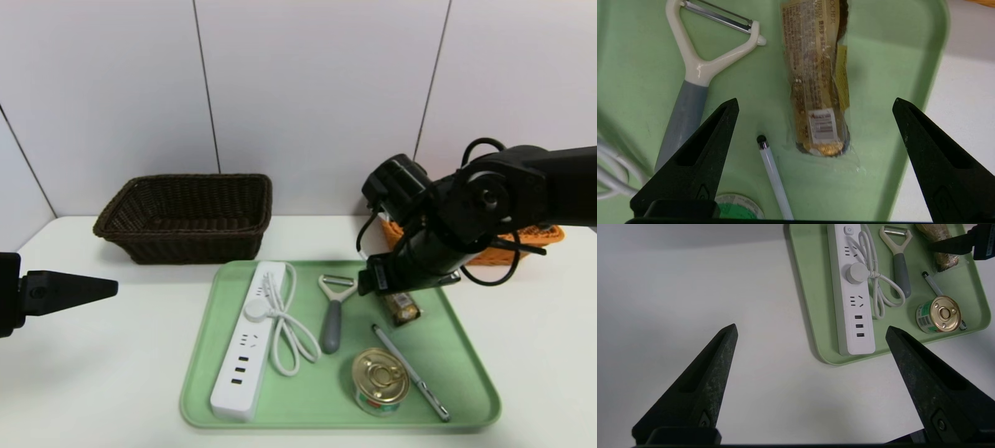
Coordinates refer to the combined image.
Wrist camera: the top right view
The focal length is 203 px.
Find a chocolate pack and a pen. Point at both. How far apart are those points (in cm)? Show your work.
Chocolate pack: at (815, 77), depth ≈ 12.9 cm
Pen: at (774, 180), depth ≈ 18.0 cm
Difference across the image ≈ 8.8 cm
Depth difference = 18.0 - 12.9 = 5.1 cm
Total distance = sqrt(difference across the image^2 + depth difference^2) = sqrt(8.8^2 + 5.1^2) = 10.2 cm
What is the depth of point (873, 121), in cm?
17.4
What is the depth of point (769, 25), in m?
0.15
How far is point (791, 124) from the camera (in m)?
0.17
